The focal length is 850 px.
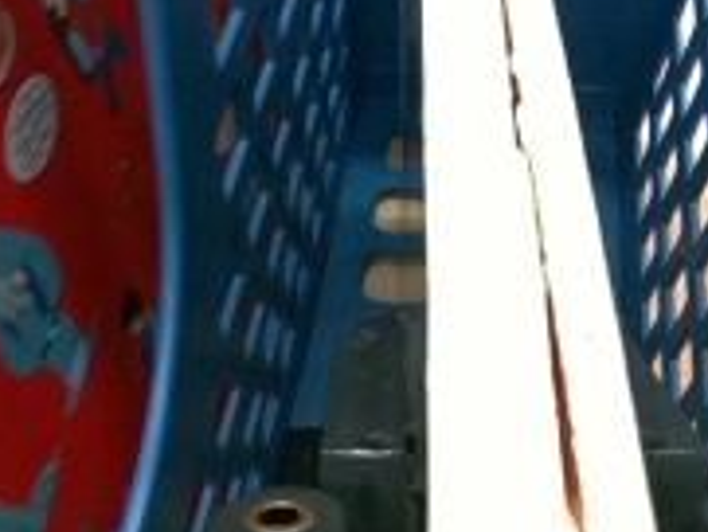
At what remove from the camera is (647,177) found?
0.211 meters

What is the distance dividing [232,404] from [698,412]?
81mm

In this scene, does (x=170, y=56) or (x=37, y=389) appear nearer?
(x=170, y=56)

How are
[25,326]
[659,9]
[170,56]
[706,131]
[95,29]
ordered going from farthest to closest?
[659,9] → [706,131] → [95,29] → [25,326] → [170,56]

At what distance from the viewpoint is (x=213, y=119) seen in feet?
0.362

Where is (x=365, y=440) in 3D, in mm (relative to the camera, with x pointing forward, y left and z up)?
(79, -1, -16)

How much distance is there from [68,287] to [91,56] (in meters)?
0.038

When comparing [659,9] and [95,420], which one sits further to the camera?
[659,9]

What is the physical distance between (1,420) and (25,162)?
3.4 centimetres

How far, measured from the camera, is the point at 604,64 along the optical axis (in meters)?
0.235

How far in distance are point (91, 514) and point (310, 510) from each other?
0.066 meters

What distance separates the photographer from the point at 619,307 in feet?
0.713

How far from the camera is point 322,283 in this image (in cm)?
22.3

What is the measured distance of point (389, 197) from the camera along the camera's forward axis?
0.798 ft

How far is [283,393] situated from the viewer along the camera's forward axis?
0.183 meters

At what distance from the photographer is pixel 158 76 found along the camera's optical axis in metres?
0.093

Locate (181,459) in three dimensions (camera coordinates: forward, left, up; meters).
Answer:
(0.113, 0.023, -0.026)
